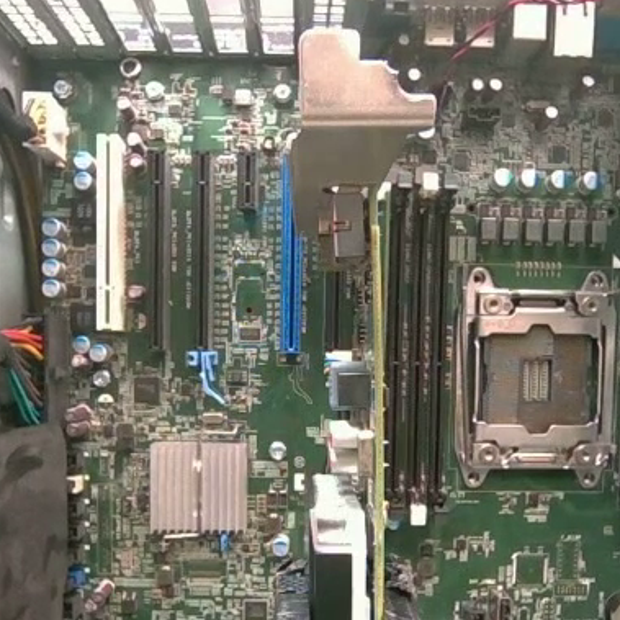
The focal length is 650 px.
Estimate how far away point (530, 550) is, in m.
0.310
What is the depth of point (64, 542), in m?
0.278
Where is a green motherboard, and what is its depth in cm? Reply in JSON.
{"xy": [200, 339], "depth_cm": 29.8}
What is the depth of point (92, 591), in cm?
30.4
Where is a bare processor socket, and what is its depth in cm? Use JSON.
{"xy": [540, 377], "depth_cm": 30.2}
